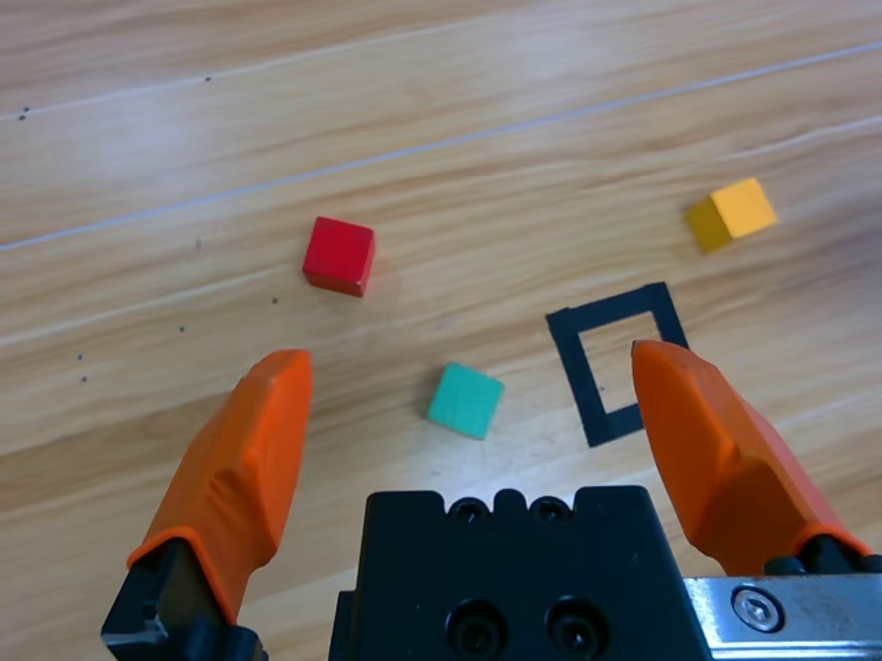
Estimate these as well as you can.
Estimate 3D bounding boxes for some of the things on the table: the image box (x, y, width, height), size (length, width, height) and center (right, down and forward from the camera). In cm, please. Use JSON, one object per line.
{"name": "yellow cube", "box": [688, 179, 89, 74], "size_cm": [4.5, 3.9, 3.9], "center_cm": [22.1, -8.6, 41.9]}

